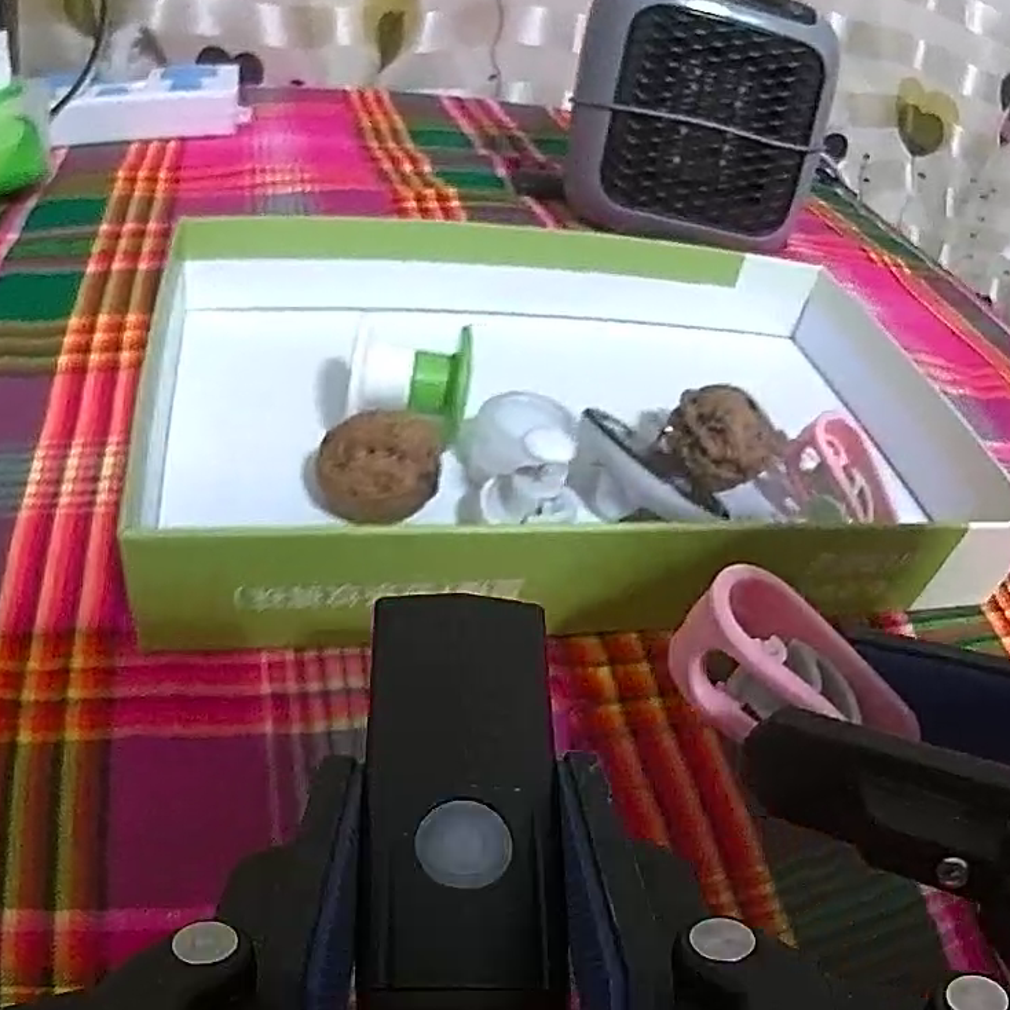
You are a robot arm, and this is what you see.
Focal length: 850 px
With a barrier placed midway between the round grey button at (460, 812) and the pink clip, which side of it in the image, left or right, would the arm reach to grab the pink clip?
Right.
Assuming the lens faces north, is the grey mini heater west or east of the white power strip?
East.
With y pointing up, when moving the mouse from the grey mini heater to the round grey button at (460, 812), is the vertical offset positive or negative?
Negative.
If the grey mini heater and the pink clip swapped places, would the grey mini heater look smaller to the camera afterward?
No.
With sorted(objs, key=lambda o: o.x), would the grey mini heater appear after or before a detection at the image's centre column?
After.
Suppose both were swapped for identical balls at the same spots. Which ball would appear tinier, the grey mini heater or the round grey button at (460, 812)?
The grey mini heater.
